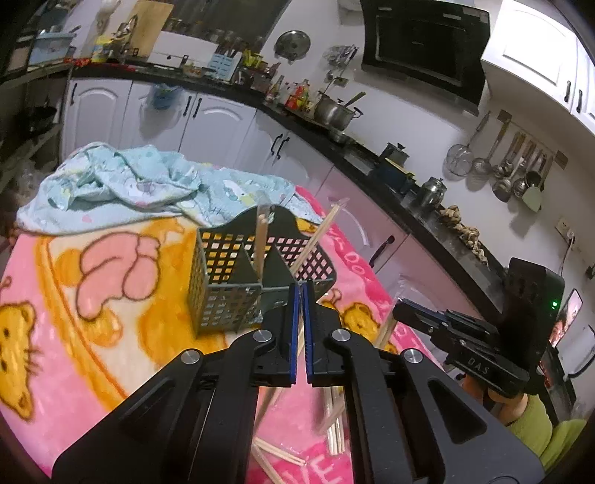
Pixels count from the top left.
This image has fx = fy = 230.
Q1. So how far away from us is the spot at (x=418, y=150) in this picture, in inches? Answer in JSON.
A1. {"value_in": 42.1}

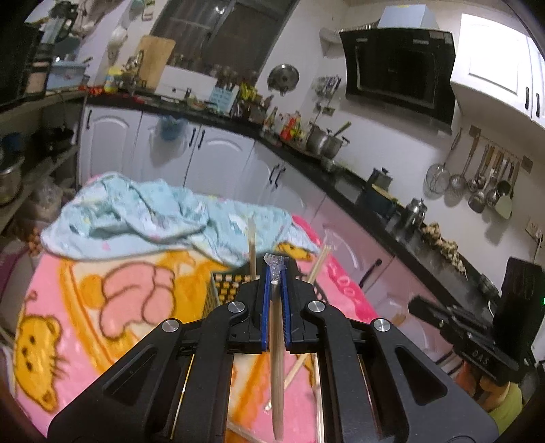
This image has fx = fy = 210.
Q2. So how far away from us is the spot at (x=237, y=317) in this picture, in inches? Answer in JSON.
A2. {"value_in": 2.8}

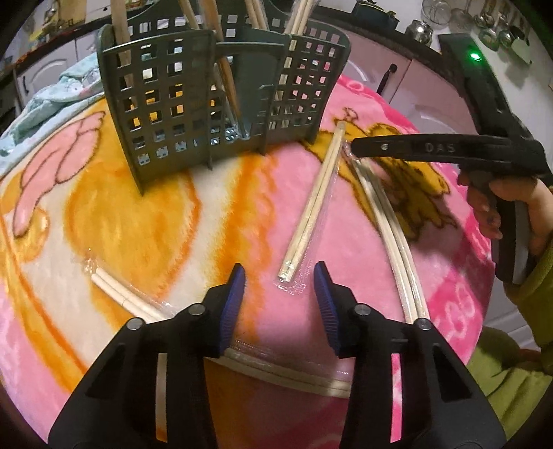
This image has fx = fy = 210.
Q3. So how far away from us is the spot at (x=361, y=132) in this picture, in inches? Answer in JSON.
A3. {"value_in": 9.9}

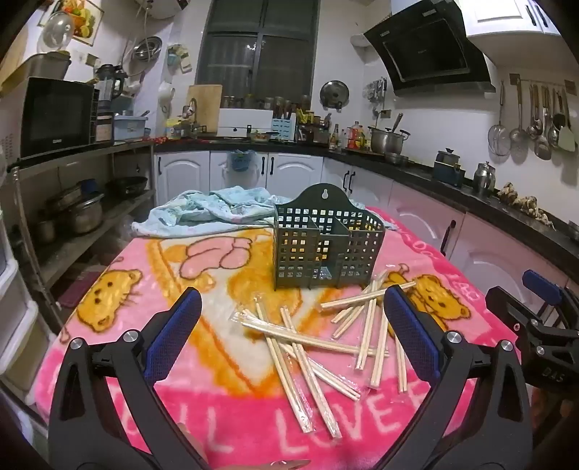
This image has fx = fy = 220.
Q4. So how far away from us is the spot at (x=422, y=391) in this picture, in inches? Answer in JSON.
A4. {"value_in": 6.9}

